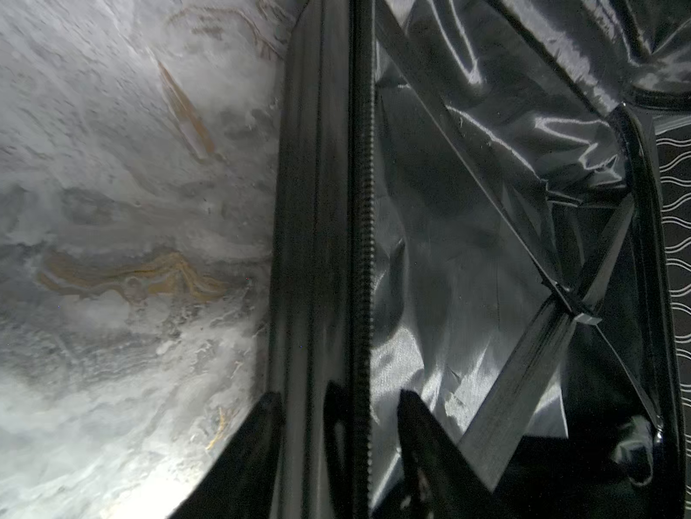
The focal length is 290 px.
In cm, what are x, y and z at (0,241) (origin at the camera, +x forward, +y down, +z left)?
(11.1, -0.7, 13.4)

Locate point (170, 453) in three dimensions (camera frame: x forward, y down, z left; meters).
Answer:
(0.140, 0.086, 0.083)

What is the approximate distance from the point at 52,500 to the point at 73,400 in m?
0.035

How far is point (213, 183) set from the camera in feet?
0.510

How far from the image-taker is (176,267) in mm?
144

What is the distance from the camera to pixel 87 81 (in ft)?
0.416

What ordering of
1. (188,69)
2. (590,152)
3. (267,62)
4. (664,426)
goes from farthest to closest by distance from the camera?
(664,426), (590,152), (267,62), (188,69)

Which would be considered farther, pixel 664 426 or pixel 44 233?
pixel 664 426

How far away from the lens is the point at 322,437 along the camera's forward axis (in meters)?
0.088

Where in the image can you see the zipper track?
(365, 225)

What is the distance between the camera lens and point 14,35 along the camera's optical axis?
11.4 centimetres

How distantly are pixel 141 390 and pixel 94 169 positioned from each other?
0.096 m

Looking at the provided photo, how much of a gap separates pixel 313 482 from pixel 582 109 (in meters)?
0.319

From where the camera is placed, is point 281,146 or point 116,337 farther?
point 281,146

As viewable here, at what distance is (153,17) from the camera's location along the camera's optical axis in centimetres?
14.2

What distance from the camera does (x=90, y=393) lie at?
0.125m

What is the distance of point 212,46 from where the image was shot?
157mm
